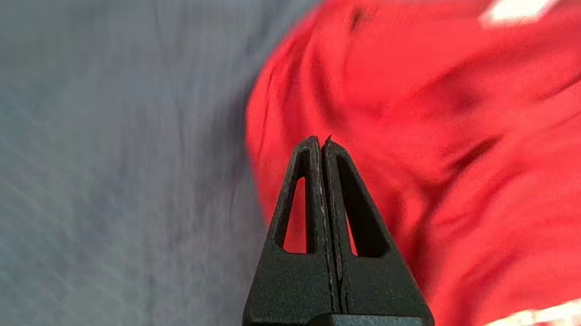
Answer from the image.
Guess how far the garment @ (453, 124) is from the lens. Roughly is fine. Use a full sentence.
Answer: From the viewpoint of this photo, the garment @ (453, 124) is 15 cm away.
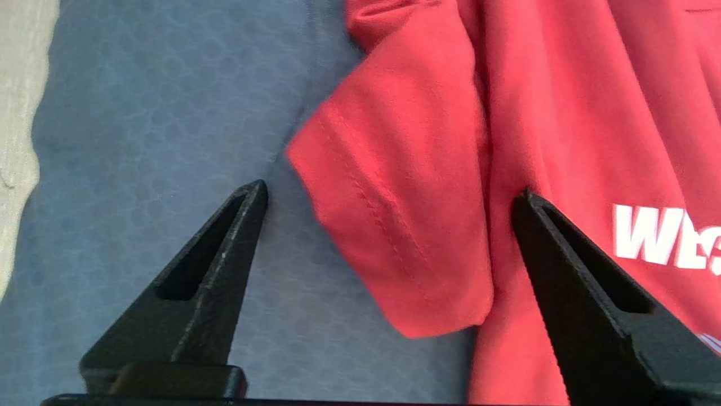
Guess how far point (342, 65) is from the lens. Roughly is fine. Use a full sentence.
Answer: From the viewpoint of this photo, point (342, 65) is 13 cm away.
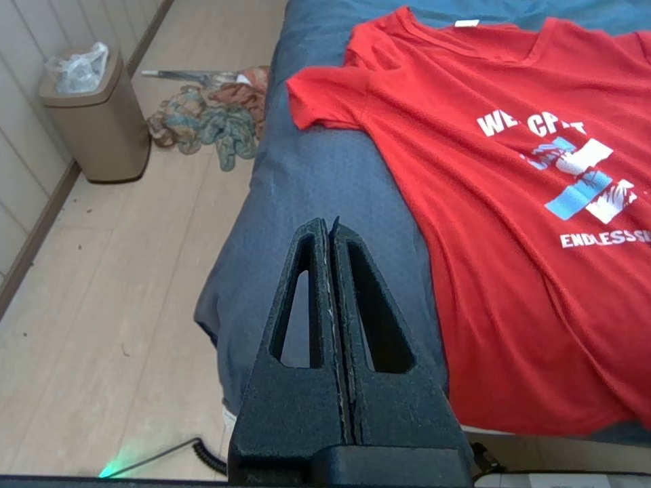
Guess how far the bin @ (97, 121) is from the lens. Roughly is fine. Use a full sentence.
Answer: From the viewpoint of this photo, the bin @ (97, 121) is 107 cm away.
